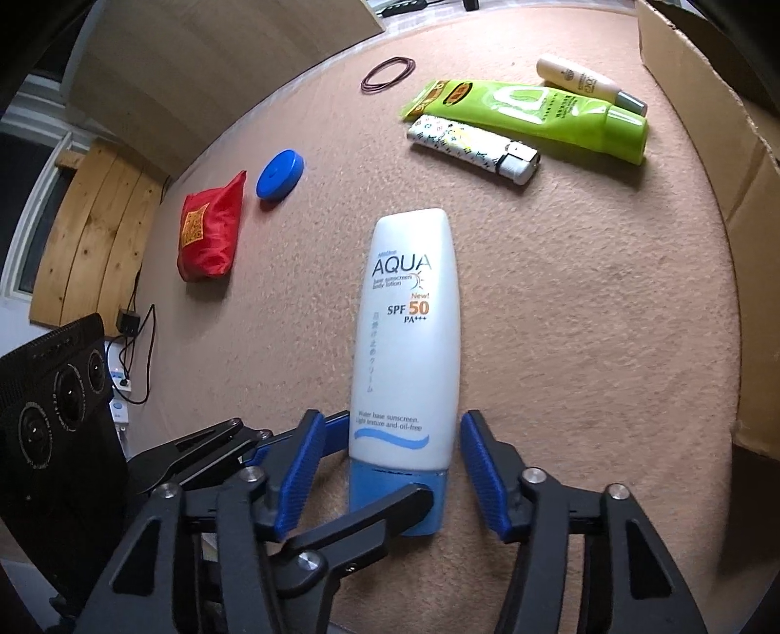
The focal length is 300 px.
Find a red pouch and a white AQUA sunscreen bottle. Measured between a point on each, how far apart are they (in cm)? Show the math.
Red pouch: at (210, 234), depth ≈ 21.7 cm
White AQUA sunscreen bottle: at (407, 331), depth ≈ 11.7 cm
Gap across the image ≈ 18.6 cm
Depth gap = 21.7 − 11.7 = 10.0 cm
Total distance = √(gap across the image² + depth gap²) = √(18.6² + 10.0²) = 21.1 cm
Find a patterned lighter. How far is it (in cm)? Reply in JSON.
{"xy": [473, 148], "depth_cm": 13.2}
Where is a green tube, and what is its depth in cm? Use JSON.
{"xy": [536, 114], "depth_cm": 11.1}
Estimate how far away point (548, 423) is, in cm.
10.9
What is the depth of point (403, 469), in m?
0.109
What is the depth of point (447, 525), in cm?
12.1
